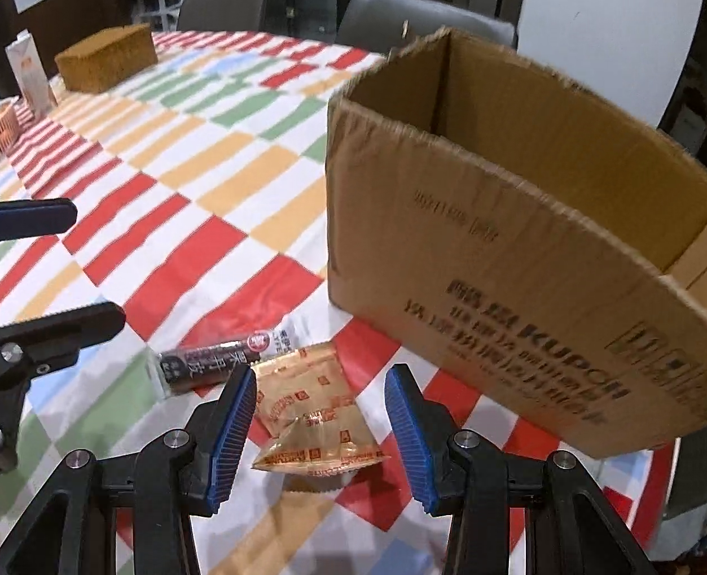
Please compute the straight-line distance between the orange packets located at [310, 415] and the dark bar located at [214, 362]. Tell me briefly.
Estimated: 71 millimeters.
What depth does the camera see the dark bar located at [214, 362] at? Answer in a sentence.
The dark bar located at [214, 362] sits about 191 millimeters away.
Distance of the orange packets located at [310, 415] from the lens? Answer in a sentence.
The orange packets located at [310, 415] sit about 160 millimeters away.
Say the depth of the surface at [219, 383]. Tell me briefly.
Roughly 200 millimeters.
What's the straight distance from the surface at [348, 286] over to the surface at [504, 209]? Tell me briefly.
Around 117 millimeters, point to point.
i need the depth for the surface at [504, 209]
Tell me briefly.
100 millimeters.
